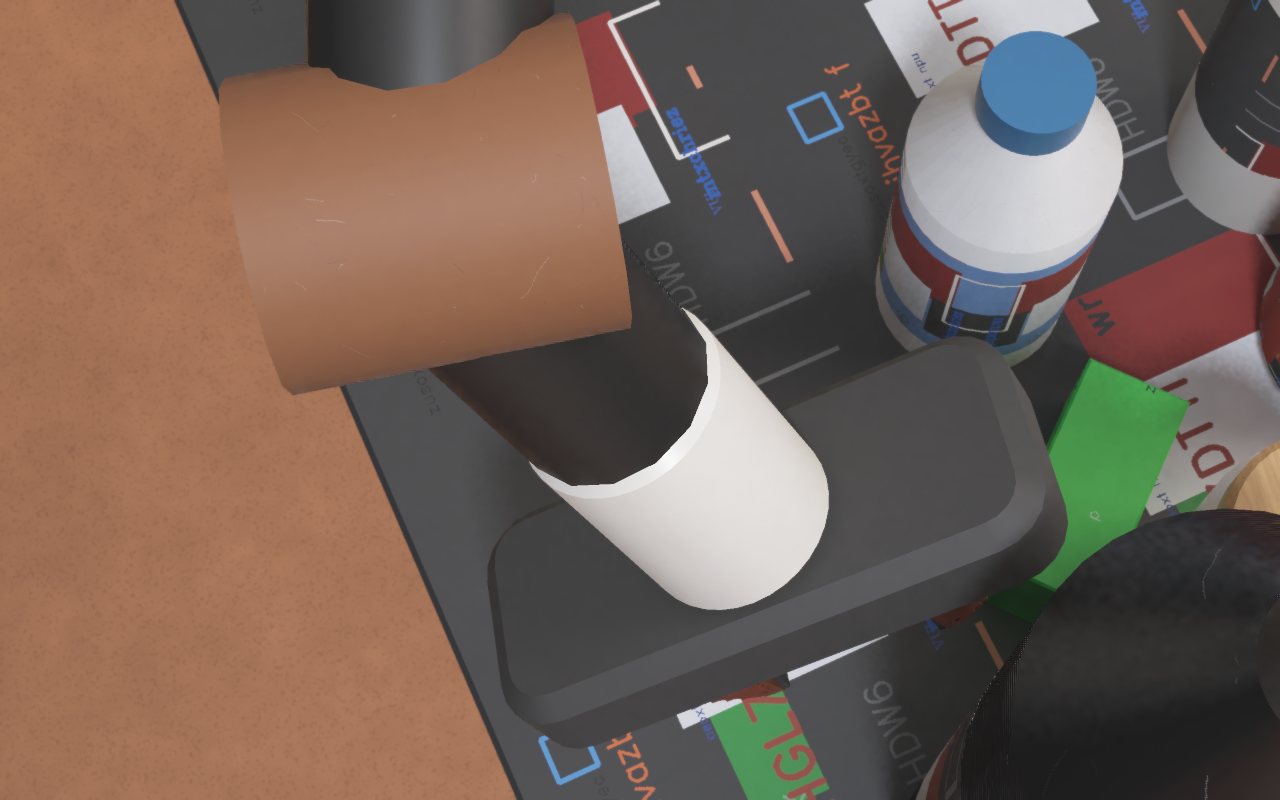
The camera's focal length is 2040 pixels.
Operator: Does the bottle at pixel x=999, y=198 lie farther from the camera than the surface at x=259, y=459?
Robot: No
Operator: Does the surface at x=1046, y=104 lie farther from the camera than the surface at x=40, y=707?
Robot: No
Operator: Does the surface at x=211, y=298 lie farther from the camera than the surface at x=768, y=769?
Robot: Yes
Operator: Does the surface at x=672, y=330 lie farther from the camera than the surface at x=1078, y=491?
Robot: No
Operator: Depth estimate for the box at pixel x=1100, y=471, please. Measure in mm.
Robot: 598
